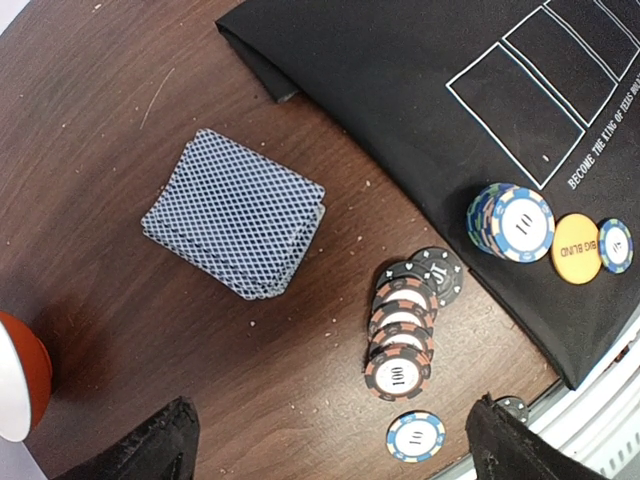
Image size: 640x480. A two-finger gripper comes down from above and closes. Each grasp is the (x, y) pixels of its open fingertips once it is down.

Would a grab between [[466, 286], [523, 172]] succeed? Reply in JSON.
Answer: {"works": true}

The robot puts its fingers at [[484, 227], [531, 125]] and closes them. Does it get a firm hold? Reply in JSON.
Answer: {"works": false, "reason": "finger_hits_object"}

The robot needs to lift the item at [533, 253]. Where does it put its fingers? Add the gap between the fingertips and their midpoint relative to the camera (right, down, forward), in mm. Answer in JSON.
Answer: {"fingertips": [[484, 170], [508, 279]], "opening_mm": 69, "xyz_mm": [103, -15, 188]}

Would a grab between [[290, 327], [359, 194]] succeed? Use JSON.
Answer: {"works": false, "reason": "misses"}

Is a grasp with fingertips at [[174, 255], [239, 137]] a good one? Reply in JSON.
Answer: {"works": true}

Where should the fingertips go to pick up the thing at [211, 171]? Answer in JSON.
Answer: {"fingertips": [[206, 277], [273, 151]]}

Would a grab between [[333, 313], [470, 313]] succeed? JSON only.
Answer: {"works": true}

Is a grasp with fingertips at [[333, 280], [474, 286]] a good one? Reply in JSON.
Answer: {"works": false, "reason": "slips"}

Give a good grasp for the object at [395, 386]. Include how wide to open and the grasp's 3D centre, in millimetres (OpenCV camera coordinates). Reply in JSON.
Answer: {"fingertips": [[329, 335], [468, 342]], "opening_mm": 88, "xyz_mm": [44, 55, 198]}

